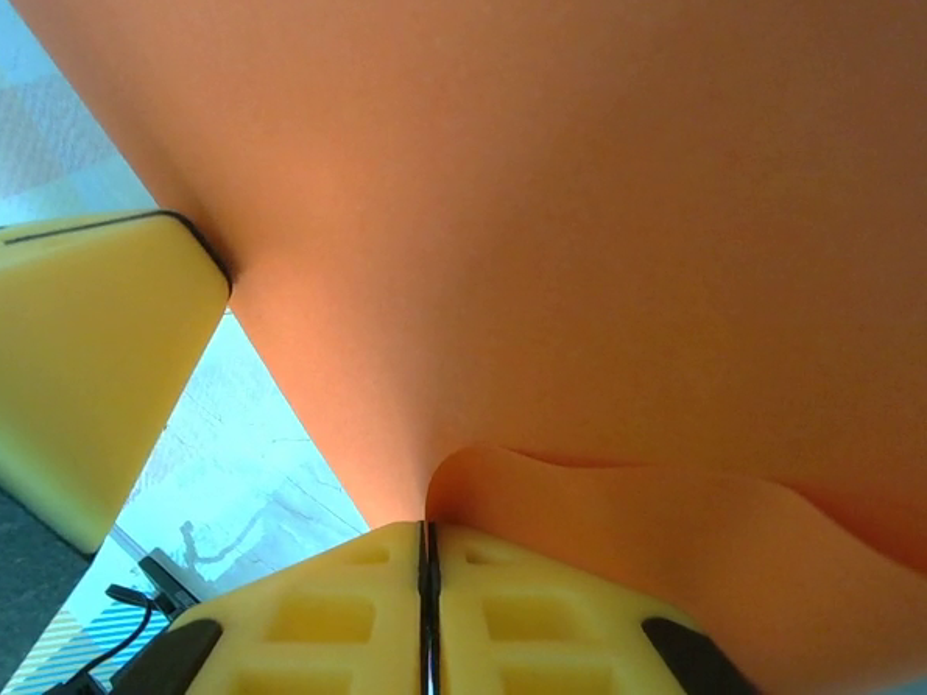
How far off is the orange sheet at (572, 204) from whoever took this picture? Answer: about 2 inches
